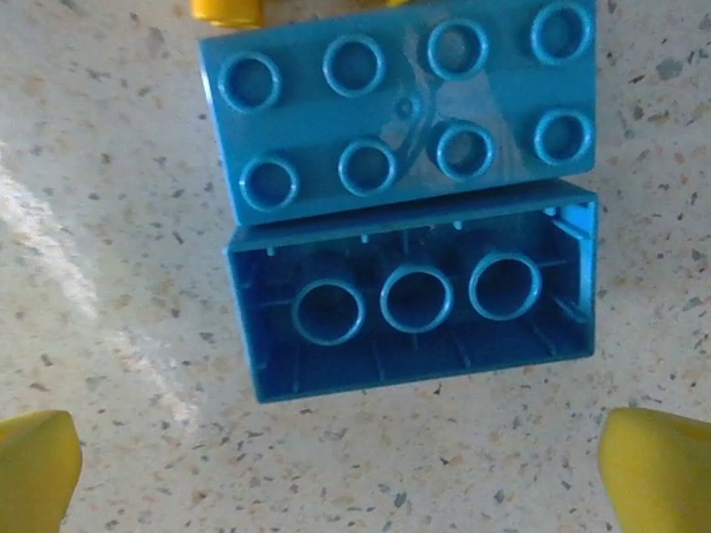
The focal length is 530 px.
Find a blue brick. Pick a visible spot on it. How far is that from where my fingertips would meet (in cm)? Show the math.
Where the fingertips would meet: at (337, 435), depth ~ 9.3 cm
Blue brick: at (424, 100), depth ~ 8.4 cm
Forward = object depth - fingertip depth = 8.4 - 9.3 = -0.9 cm
Right of the fingertips ~ 1.4 cm
Down from the fingertips ~ -5.7 cm
Straight-line distance = sqrt(forward**2 + right**2 + down**2) = sqrt((-0.9)**2 + 1.4**2 + (-5.7)**2) = 5.9 cm
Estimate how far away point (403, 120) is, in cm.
8.5
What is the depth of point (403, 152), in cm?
8.7
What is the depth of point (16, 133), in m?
0.104
